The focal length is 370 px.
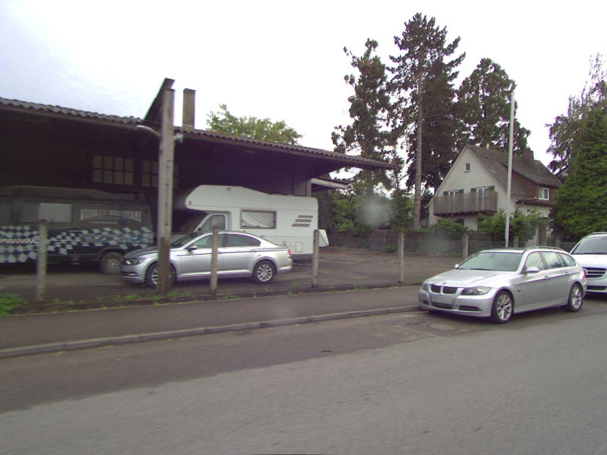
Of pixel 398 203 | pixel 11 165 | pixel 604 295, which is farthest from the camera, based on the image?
pixel 398 203

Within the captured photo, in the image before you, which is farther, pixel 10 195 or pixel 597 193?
pixel 597 193

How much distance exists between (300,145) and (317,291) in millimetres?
5501

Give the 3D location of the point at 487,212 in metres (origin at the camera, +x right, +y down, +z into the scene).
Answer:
(15.68, -1.20, 32.41)

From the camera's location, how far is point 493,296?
23.5ft

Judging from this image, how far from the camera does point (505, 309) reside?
24.2 ft

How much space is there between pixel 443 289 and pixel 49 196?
10.4m

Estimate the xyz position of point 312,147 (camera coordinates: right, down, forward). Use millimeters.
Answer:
(323, -2807, 13678)

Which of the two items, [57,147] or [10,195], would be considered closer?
[10,195]

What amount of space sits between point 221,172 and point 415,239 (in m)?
22.3

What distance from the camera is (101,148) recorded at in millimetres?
13018

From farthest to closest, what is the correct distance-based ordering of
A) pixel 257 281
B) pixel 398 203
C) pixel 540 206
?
pixel 398 203
pixel 540 206
pixel 257 281

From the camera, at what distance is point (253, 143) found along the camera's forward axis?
10.4m

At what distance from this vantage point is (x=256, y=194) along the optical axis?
12805 mm

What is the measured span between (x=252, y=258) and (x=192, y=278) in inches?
70.7

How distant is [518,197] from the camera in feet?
99.9

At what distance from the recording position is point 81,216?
10603 millimetres

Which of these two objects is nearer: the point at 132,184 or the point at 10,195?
the point at 10,195

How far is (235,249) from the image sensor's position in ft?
32.9

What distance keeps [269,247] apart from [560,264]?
7086mm

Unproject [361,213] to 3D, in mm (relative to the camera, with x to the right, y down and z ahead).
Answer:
(5728, -1360, 37153)

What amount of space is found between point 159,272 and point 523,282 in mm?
7615

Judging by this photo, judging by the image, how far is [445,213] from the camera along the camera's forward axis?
35956 mm
